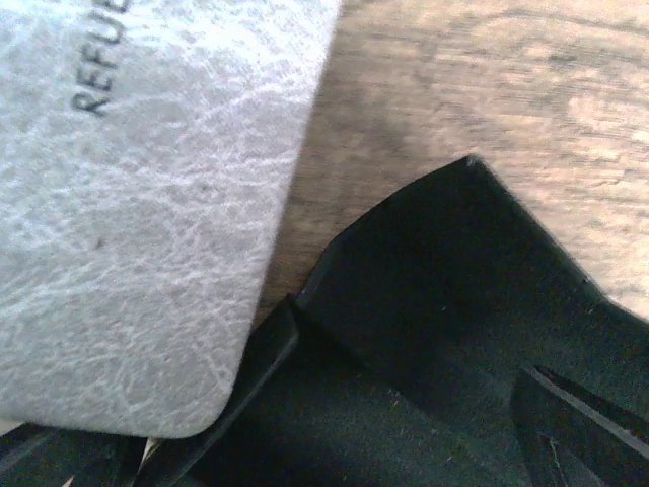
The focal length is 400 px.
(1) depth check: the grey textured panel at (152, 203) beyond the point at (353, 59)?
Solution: No.
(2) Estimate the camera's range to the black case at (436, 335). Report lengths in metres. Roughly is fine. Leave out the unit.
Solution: 0.11
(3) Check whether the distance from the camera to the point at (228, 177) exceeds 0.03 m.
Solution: Yes.
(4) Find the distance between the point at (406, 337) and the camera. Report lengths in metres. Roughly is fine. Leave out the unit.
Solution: 0.11
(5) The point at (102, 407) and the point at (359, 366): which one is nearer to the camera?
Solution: point at (102, 407)
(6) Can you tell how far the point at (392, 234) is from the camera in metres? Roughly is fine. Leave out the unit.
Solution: 0.11
